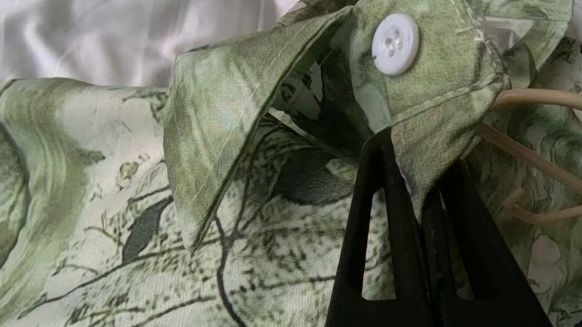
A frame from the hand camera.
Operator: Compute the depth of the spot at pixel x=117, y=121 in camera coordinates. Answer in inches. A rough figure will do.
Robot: 10 in
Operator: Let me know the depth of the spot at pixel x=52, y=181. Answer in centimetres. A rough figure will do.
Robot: 24 cm
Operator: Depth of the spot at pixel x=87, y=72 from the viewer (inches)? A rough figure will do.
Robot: 12 in
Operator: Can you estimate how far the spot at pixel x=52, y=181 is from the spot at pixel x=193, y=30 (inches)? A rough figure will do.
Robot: 5 in
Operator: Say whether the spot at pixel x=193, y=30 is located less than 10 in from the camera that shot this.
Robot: No
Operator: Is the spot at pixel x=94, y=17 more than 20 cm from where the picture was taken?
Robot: Yes
